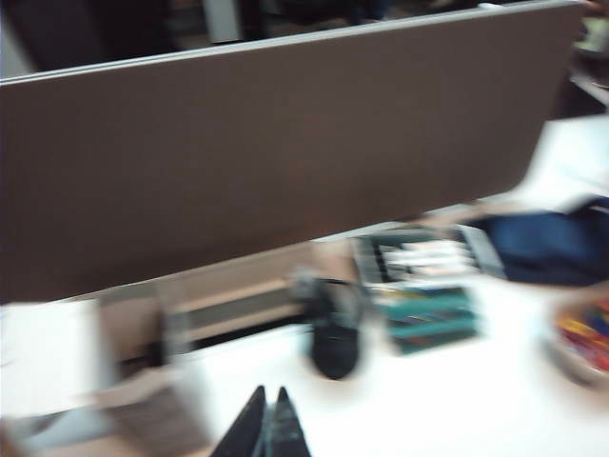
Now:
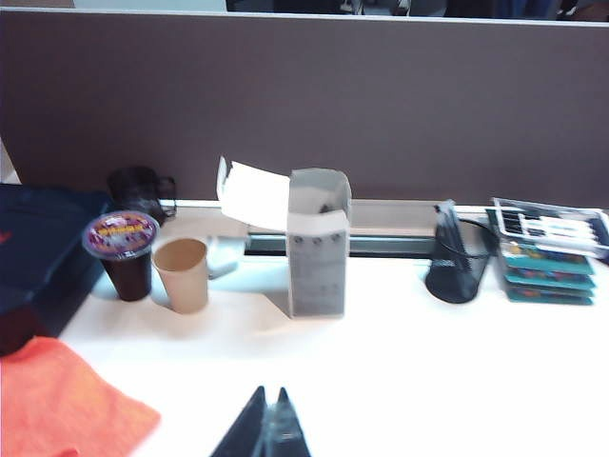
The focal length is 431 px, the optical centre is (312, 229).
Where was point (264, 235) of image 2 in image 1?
hidden
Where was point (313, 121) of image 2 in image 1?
[124, 195]
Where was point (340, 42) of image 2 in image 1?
[121, 101]
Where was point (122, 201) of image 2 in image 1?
out of view
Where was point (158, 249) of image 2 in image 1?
out of view
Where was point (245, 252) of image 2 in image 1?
hidden
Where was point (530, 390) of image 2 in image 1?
out of view
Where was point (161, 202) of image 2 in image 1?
out of view
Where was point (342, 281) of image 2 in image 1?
[195, 419]
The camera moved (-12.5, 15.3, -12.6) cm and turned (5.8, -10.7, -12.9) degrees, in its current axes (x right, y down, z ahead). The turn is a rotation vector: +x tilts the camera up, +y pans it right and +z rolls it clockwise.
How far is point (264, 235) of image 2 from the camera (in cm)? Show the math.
In image 1: hidden, so can't triangulate
Depth by eye ≈ 78.5 cm
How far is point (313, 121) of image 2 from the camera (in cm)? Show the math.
In image 1: (124, 195)
Lens distortion: small
Corrected for the turn = (124, 195) rotated by (-5.8, 10.7, 12.9) degrees = (220, 209)
Disparity in x = 220 - 313 = -93 px
Pixels from centre = 220 - 312 = -92 px
Depth = (focal length * move right - pixels from centre * move ahead) / disparity = (431 * (-12.5) - (-92) * (-12.6)) / (-93) = (-5387.5 - 1159.2) / (-93) = -6546.7 / (-93) = 70.4 cm
